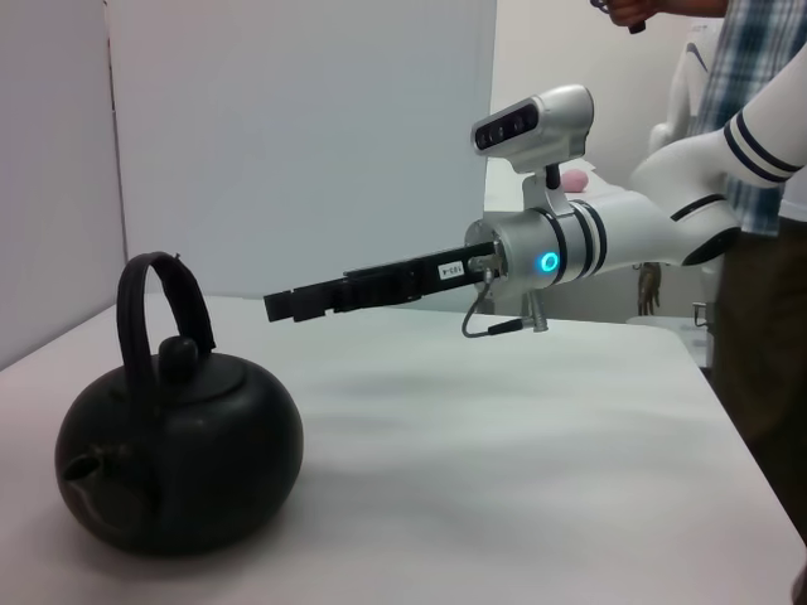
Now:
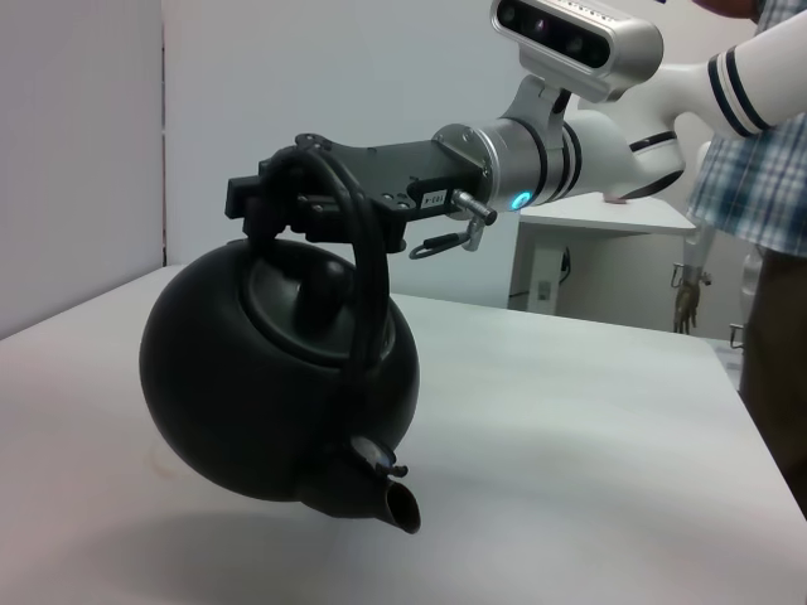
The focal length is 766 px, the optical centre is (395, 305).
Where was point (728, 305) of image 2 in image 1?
[690, 285]
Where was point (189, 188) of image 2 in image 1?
[148, 213]
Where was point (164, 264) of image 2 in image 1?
hidden
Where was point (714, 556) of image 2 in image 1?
[698, 555]
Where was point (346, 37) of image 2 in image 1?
[296, 52]
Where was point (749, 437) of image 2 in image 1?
[722, 428]
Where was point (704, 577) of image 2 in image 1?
[690, 578]
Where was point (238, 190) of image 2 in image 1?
moved
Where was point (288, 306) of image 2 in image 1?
moved
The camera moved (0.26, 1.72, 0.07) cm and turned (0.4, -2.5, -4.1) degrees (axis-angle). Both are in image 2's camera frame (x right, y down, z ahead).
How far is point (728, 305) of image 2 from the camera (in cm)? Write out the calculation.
In image 1: (690, 285)
Lens distortion: small
Corrected for the turn = (690, 285) rotated by (-0.4, 2.5, 4.1) degrees = (730, 313)
Shift in y = 313 - 305 = 8 px, too small to triangulate
Depth ≈ 232.9 cm
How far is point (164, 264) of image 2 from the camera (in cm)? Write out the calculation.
In image 1: hidden, so can't triangulate
Depth ≈ 88.6 cm
